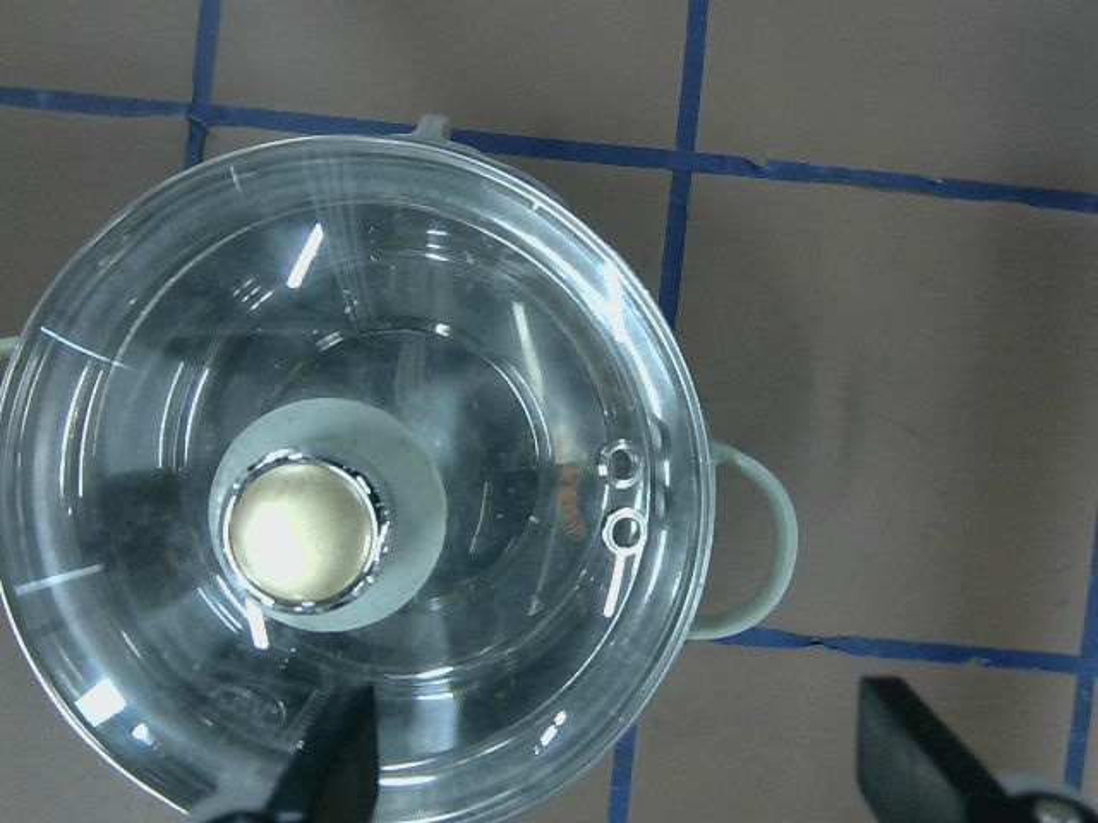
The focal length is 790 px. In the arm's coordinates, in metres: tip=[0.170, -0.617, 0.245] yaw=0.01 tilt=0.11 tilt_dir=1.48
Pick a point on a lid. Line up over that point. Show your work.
Lid: pixel (349, 419)
Spot straight below the gripper: (576, 548)
Offset right in the image ≈ -0.071 m
Offset up in the image ≈ 0.059 m
Image right, in the arm's axes = (cos(yaw), sin(yaw)) = (cos(0.01), sin(0.01)) = (1.000, 0.010)
Image up, in the arm's axes = (-sin(yaw), cos(yaw)) = (-0.010, 1.000)
Move = offset right × image right + offset up × image up = -0.071 × (1.000, 0.010) + 0.059 × (-0.010, 1.000) = (-0.072, 0.058) m
Target = tip + move = (0.170, -0.617) + (-0.072, 0.058) = (0.098, -0.559) m
Length of the move = √((-0.072)² + 0.058²) = 0.092 m
Lined up before the move (within 0.02 m)? 0.092 ≥ 0.02, so no
